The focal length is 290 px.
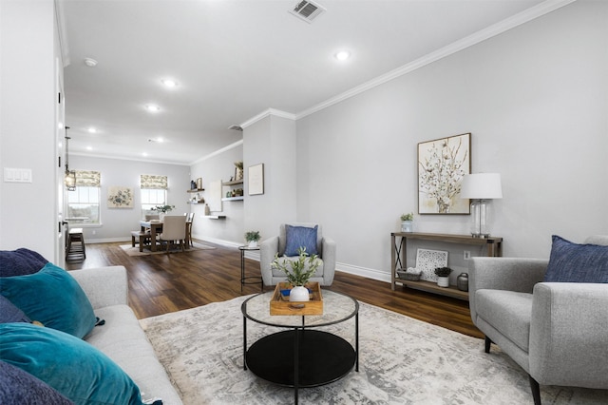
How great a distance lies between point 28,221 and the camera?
2.13 metres

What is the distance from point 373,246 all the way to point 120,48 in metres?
3.97

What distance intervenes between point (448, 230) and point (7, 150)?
4019 millimetres

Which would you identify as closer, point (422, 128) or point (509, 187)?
point (509, 187)

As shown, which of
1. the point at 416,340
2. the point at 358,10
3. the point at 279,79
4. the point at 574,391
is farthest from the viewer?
the point at 279,79

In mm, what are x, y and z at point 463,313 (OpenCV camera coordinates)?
(1534, 1067, 2824)

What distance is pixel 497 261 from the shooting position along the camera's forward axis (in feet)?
6.76

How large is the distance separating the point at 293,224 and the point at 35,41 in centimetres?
298

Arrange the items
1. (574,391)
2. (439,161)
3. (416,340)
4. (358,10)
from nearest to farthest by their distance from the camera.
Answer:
(574,391)
(416,340)
(358,10)
(439,161)

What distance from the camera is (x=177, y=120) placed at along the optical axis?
595 centimetres

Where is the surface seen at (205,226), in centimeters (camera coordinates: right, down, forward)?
(-326, 80, 971)

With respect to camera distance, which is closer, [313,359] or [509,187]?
[313,359]

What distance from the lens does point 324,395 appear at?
5.34 feet

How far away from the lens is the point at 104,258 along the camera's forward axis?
20.8 feet

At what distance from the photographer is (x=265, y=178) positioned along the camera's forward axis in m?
5.38

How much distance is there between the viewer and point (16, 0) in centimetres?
212

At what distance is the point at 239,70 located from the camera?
12.7 ft

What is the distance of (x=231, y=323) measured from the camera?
2.59 metres

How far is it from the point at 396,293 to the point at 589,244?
1.99 meters

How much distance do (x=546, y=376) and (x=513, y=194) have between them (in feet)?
6.39

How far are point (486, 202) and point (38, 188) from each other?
395 cm

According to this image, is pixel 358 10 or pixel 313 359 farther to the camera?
pixel 358 10

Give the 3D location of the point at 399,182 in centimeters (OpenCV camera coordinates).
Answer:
(126, -27, 385)
